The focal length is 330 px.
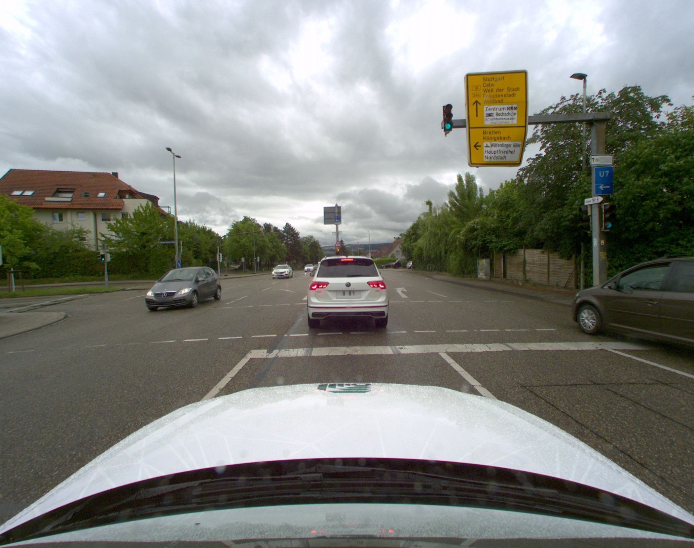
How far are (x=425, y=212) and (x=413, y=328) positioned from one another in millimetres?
36361

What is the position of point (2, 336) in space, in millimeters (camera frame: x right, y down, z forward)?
(-9059, 1613, 8441)

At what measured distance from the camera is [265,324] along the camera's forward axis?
811 cm

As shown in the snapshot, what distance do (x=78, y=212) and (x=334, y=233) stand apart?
3193 centimetres

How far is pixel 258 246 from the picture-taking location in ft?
215

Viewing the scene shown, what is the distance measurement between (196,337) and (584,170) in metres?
15.2

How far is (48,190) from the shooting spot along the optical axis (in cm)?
3989

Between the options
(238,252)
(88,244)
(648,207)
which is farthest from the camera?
(238,252)

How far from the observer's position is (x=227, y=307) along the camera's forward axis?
478 inches

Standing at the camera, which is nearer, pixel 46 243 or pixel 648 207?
pixel 648 207

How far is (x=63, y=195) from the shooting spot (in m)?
41.0

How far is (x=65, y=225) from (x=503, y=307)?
49.2 metres

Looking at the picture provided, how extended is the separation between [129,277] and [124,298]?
18403mm

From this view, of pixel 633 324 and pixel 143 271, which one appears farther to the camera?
pixel 143 271

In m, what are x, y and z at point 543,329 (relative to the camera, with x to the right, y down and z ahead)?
(4.25, 1.17, 7.22)

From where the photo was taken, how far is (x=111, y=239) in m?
33.9

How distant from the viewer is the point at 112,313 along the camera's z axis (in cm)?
1241

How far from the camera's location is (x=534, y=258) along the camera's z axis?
1735cm

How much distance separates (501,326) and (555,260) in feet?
35.0

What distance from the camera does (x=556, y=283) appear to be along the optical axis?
15770mm

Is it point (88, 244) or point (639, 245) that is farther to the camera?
point (88, 244)

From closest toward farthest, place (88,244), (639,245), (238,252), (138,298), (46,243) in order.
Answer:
(639,245)
(138,298)
(46,243)
(88,244)
(238,252)

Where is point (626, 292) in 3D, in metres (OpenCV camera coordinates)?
(5.04, 0.32, 6.03)
